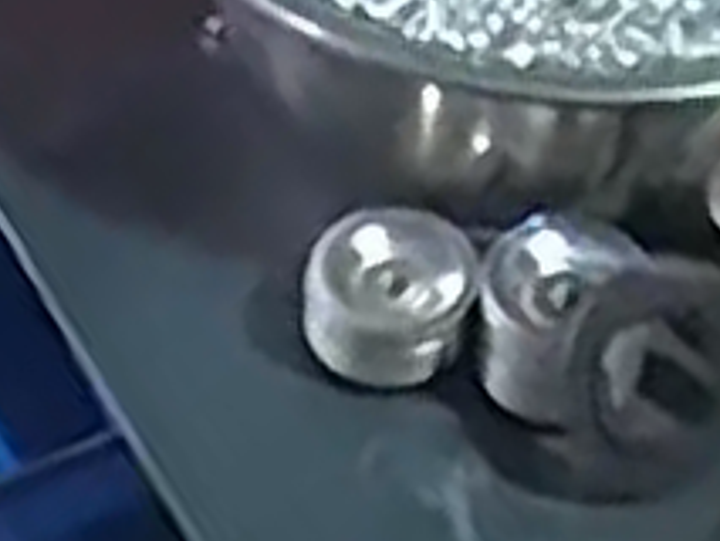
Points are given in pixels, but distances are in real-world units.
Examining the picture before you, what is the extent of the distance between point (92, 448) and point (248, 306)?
21.5 cm

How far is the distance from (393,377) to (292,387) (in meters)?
0.025

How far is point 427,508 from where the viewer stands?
456mm

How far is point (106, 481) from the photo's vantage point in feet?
2.278

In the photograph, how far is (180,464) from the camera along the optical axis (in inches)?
18.74

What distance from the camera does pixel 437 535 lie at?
45.1cm

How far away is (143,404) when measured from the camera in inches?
19.20

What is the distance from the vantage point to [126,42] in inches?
21.46

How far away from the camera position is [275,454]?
47.0 centimetres

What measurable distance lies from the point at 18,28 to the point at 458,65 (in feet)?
0.521

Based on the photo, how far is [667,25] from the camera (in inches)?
17.40

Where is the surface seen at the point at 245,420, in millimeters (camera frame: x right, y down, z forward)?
(-24, 32, 478)

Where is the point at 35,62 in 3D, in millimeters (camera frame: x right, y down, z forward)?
(-79, -51, 549)

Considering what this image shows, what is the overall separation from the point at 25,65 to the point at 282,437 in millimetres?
131

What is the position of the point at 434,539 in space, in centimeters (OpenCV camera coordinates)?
(1.5, 5.3, 44.9)

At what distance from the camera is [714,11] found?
44.7cm

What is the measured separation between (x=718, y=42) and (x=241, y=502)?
0.443 ft

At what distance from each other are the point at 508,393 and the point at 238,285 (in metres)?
0.070
